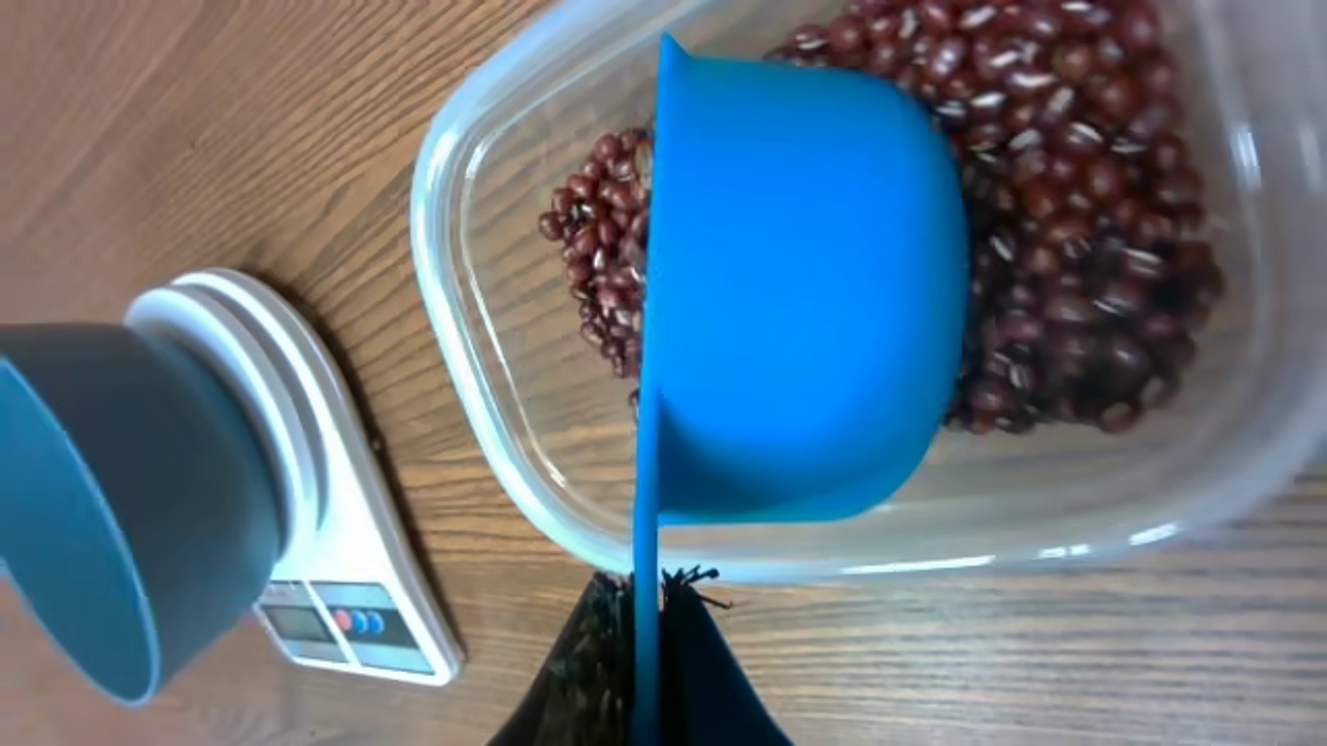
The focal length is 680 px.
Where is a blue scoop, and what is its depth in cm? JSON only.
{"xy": [749, 328], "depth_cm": 9.7}
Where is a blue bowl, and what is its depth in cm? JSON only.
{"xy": [139, 521], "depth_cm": 23.0}
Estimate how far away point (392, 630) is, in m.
0.321
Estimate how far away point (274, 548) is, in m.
0.290
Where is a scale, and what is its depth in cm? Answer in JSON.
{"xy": [347, 610], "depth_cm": 33.4}
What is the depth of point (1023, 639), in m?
0.187
